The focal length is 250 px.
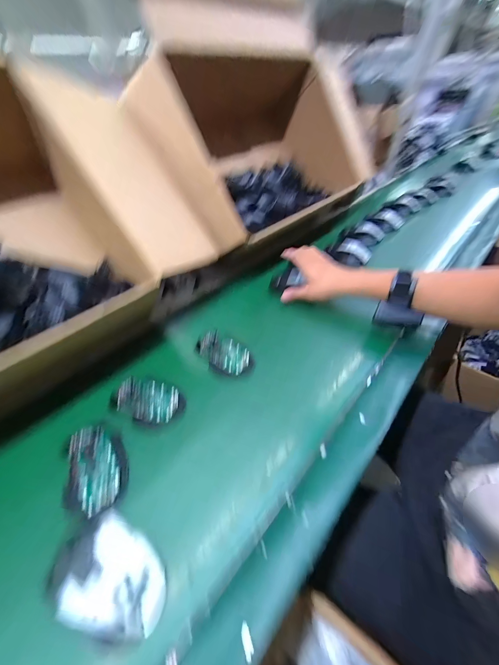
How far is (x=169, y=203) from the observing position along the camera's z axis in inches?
21.65

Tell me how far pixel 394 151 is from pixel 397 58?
15.48 inches

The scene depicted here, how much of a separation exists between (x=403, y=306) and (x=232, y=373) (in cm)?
30.5

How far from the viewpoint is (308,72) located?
24.99 inches

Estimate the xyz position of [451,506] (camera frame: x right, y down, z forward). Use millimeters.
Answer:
(263, 228, 323)

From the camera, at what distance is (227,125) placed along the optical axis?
3.116 feet

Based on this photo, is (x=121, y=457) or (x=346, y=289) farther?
(x=346, y=289)

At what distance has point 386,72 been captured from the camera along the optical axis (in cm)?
109.3

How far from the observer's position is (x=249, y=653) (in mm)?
204

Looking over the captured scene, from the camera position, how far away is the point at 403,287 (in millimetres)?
406

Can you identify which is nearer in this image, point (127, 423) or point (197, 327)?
point (127, 423)

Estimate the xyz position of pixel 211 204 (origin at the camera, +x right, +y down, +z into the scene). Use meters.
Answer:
(-0.080, -0.268, 0.517)

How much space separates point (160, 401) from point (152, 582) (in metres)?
0.198

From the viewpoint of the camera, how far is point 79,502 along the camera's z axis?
29.3cm

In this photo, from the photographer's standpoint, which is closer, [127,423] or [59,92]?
[127,423]

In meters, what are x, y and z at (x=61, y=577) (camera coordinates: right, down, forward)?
(-0.168, 0.219, 0.221)

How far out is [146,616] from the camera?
21.8cm

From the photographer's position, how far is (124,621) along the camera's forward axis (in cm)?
21.1

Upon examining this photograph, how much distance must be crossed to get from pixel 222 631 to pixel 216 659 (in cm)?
1.6

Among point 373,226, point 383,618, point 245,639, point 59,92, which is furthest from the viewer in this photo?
point 373,226

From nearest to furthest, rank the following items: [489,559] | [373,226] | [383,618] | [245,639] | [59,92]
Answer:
[245,639] < [489,559] < [383,618] < [59,92] < [373,226]

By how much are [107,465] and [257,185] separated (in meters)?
0.776

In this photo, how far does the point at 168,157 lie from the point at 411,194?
0.848m
